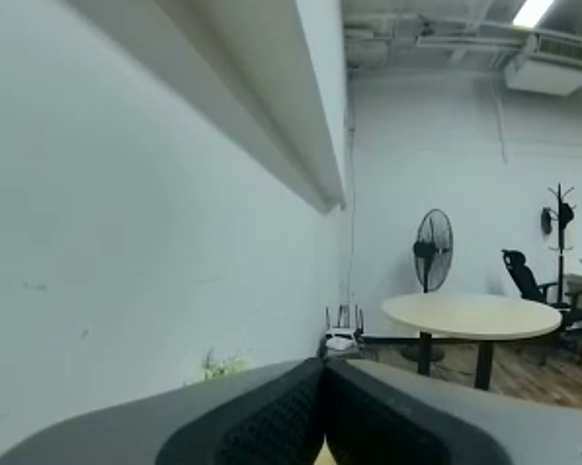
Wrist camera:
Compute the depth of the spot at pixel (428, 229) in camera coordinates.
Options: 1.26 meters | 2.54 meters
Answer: 2.54 meters
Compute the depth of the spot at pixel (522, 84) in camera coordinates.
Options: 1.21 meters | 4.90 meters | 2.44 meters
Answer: 2.44 meters
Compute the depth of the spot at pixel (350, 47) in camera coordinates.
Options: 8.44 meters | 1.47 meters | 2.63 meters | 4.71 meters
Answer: 2.63 meters
